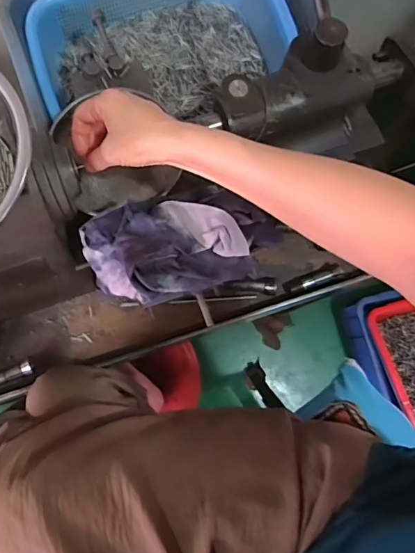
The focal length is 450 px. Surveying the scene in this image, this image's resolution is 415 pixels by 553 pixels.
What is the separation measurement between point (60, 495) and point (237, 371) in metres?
0.97

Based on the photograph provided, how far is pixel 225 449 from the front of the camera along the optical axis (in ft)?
1.41

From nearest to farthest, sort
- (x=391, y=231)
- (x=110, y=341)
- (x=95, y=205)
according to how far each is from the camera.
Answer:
(x=391, y=231), (x=95, y=205), (x=110, y=341)

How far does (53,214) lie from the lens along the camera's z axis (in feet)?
1.31

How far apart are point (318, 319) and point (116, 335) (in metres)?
0.83

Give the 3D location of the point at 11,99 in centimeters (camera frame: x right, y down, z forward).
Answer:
(-14.6, -13.2, 31.2)

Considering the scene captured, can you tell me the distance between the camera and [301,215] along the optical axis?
1.119 ft

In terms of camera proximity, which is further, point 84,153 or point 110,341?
point 110,341

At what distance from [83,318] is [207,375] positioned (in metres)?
0.73

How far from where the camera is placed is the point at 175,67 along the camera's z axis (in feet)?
2.10

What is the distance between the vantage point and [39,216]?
391mm

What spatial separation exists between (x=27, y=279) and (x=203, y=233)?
22.0 cm

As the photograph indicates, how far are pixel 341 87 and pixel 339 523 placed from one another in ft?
1.30

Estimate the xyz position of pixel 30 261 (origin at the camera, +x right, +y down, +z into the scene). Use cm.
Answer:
(-18.4, -1.6, 45.0)

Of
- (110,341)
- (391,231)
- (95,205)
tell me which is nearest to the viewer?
(391,231)

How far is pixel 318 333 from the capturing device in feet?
4.34

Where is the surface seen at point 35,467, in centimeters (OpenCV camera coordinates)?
(-14.8, 16.3, 38.3)

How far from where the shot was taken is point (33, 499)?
36.7 cm

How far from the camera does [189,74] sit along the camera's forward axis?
25.11 inches

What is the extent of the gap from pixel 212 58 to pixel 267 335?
2.788 feet

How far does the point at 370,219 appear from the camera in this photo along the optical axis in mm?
314

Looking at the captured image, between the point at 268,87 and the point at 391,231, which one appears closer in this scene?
the point at 391,231

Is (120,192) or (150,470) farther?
(120,192)
